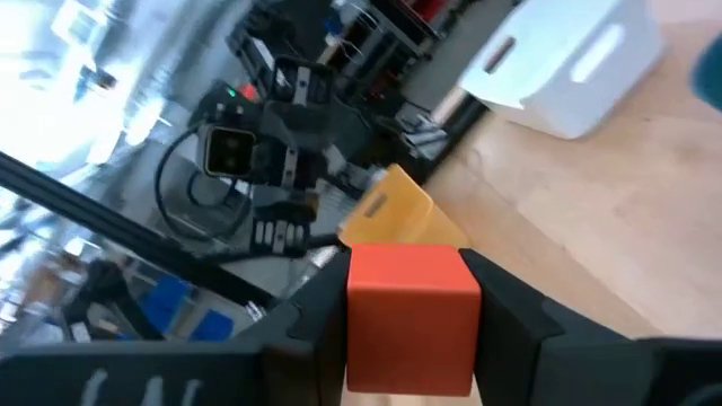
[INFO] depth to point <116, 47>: 3.37m
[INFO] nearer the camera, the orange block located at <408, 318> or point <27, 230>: the orange block located at <408, 318>
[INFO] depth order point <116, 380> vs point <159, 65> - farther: point <159, 65>
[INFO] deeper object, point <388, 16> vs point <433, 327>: point <388, 16>
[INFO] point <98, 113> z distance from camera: 3.47m
